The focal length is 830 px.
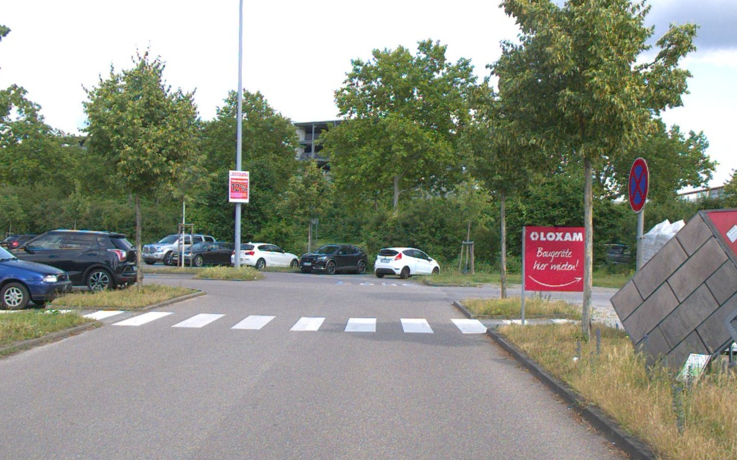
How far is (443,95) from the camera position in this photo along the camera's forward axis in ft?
201

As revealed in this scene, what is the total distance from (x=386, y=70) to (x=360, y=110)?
328 cm

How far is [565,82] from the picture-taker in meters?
11.4

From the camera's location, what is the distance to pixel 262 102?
69.2 m

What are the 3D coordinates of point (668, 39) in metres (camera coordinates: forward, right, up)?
(11.47, 4.21, 2.56)

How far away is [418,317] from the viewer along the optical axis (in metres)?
16.4

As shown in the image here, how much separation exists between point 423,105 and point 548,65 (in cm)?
4729

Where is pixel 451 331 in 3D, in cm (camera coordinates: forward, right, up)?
(1408, 142, -166)

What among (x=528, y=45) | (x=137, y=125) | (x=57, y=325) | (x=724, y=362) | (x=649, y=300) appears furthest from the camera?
(x=137, y=125)

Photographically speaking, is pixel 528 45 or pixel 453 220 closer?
pixel 528 45

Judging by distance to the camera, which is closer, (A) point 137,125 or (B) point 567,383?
(B) point 567,383

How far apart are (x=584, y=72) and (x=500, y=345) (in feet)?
13.0

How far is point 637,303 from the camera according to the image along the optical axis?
8144 millimetres

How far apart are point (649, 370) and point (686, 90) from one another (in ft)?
17.4

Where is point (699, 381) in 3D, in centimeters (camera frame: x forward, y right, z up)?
(656, 268, -117)

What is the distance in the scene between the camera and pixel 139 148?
1879 cm

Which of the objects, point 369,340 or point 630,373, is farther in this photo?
point 369,340

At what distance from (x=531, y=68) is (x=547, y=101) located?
1345 mm

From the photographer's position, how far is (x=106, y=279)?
2162 cm

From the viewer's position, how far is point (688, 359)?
7.36m

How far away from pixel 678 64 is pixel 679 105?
22.4 inches

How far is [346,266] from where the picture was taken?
1710 inches

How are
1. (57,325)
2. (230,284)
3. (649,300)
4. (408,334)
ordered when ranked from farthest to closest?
(230,284) → (408,334) → (57,325) → (649,300)
